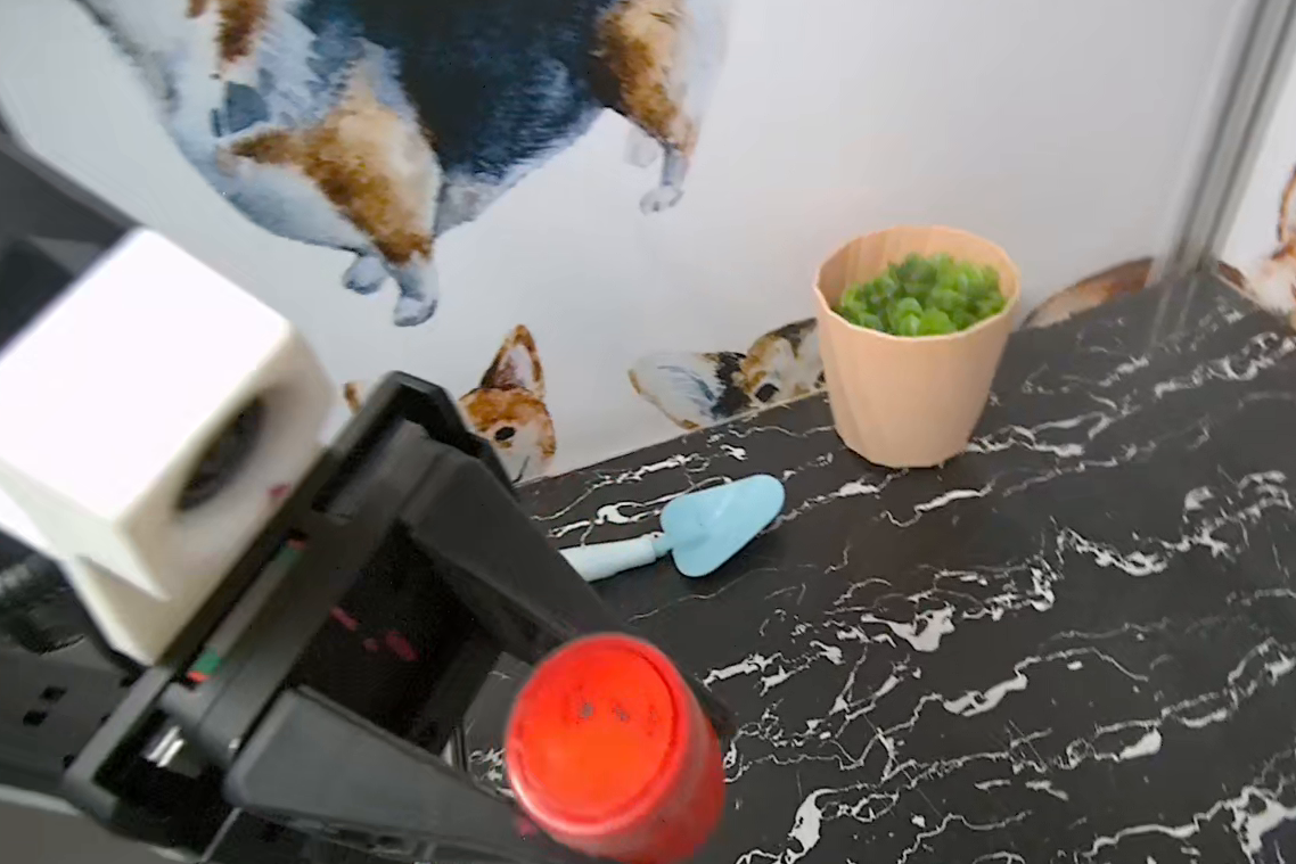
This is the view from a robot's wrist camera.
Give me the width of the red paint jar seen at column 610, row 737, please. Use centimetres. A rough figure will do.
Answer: 3 cm
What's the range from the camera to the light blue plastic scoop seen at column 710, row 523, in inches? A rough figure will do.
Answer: 21 in
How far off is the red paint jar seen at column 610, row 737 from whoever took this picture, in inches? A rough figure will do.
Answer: 5 in
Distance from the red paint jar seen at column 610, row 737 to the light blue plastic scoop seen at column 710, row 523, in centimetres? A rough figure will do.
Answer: 41 cm
